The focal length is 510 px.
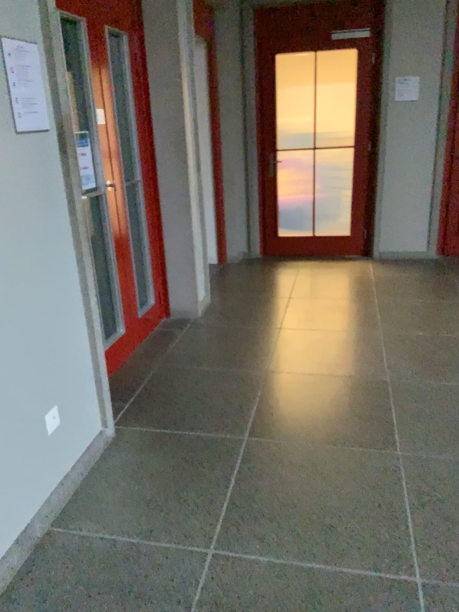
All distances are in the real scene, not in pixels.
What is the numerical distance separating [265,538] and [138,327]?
6.24 feet

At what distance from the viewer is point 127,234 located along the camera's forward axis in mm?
3332

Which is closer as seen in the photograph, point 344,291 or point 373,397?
point 373,397

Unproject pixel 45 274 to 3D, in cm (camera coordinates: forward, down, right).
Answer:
(192, -9, -69)

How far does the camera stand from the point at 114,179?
3.06m

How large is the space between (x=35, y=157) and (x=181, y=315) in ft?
7.27

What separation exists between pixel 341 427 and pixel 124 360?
1.45m

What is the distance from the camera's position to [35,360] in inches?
73.8

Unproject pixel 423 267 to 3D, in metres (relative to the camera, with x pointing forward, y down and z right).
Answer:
(4.89, -0.30, 1.86)

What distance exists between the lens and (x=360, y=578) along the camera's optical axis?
1.65 m

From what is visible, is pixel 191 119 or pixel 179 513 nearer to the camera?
pixel 179 513

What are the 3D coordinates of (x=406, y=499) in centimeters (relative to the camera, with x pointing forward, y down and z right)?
(199, 78, 69)

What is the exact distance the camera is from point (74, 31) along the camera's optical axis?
2559 mm

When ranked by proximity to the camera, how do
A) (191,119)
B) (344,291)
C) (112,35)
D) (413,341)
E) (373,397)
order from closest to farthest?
(373,397), (112,35), (413,341), (191,119), (344,291)

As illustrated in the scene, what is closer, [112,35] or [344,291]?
[112,35]

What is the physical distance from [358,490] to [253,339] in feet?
5.09

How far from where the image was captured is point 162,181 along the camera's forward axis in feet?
11.8

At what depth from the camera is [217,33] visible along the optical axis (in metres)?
4.97

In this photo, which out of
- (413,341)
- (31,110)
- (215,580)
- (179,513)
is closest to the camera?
(215,580)

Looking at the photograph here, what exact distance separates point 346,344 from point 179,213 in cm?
150

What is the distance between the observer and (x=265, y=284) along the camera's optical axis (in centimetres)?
465

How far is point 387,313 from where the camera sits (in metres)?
3.83

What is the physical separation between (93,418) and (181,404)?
539mm
